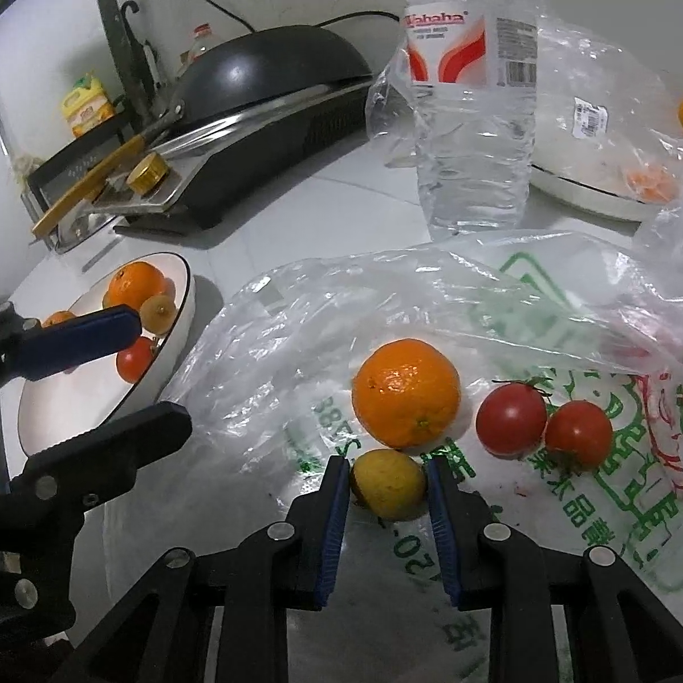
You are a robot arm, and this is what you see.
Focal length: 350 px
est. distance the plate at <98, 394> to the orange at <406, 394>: 21 cm
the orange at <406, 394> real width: 4 cm
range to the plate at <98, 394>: 18 cm
